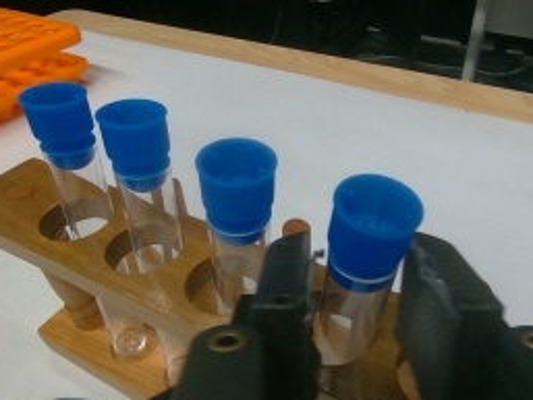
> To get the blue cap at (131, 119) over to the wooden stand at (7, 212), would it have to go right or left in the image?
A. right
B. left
B. left
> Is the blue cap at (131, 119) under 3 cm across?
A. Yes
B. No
A. Yes
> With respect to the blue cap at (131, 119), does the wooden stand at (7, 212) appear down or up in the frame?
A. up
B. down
B. down
